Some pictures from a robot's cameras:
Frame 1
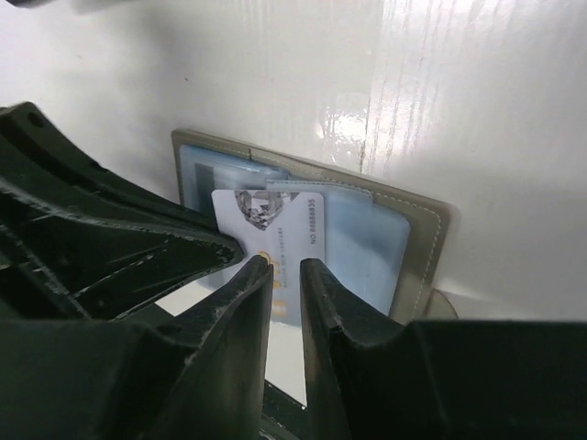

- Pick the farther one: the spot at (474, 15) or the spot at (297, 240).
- The spot at (297, 240).
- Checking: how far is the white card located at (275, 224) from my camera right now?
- Around 18 centimetres.
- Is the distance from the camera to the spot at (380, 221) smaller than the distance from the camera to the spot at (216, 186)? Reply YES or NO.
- YES.
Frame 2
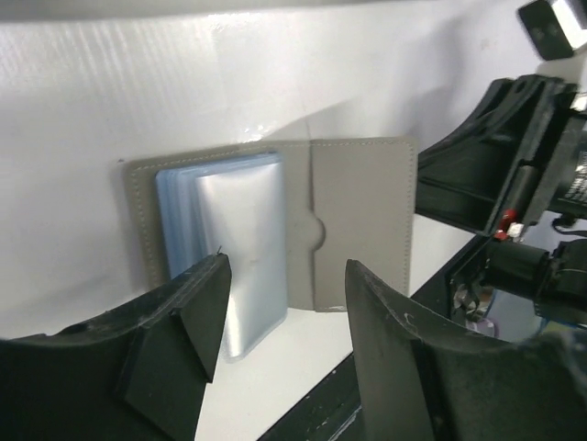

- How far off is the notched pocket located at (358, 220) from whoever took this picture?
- Around 20 centimetres.
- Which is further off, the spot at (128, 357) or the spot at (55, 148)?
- The spot at (55, 148).
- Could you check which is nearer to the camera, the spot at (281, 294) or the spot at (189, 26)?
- The spot at (189, 26).
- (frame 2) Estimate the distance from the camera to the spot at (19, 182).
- Around 13 centimetres.
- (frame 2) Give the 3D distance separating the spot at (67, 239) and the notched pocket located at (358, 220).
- Around 14 centimetres.
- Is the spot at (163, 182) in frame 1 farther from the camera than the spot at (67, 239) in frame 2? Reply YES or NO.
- YES.
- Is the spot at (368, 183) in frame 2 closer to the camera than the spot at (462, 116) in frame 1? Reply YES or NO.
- NO.
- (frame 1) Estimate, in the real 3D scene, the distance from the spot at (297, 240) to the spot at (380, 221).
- Around 4 centimetres.
